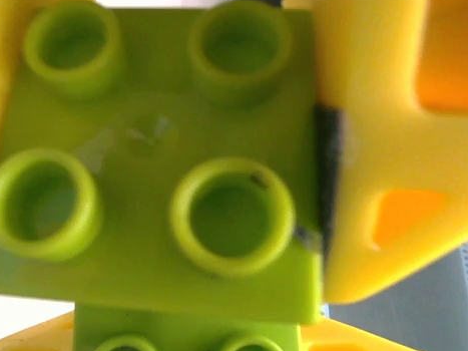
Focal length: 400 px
In camera coordinates, the green block at 161,195 has a depth of 3.8 centimeters.
To grasp the green block at 161,195, the gripper must open about 3.1 centimeters.
Relative to the camera, the large lime-green lego brick at 141,136 sits at a depth of 3.9 centimeters.
